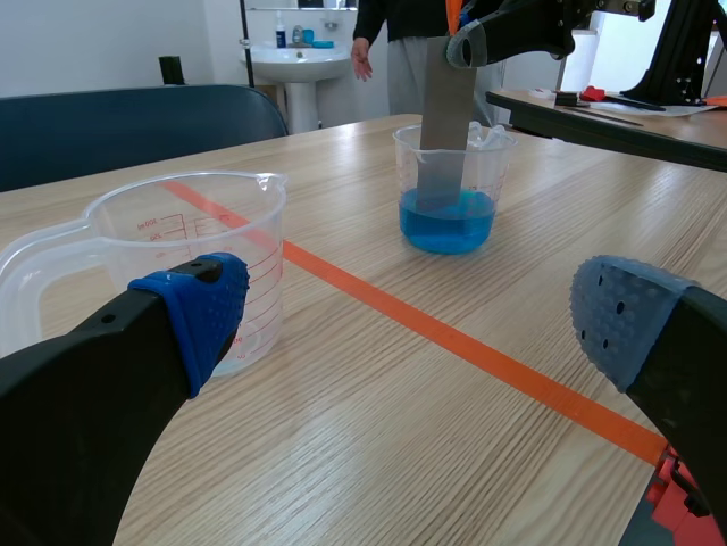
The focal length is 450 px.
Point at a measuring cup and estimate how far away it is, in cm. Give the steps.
Location: (445, 224)
Edges: (401, 191), (502, 185)
Span in pixels = sqrt((502 - 401)^2 + (191 - 185)^2) = 101 px
True span ≈ 7.6 cm
Distance = focal length * true span / span in pixels = 450 * 7.6 / 101 = 33.9 cm
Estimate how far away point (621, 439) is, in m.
0.204
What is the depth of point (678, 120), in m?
0.892
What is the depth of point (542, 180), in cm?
54.1
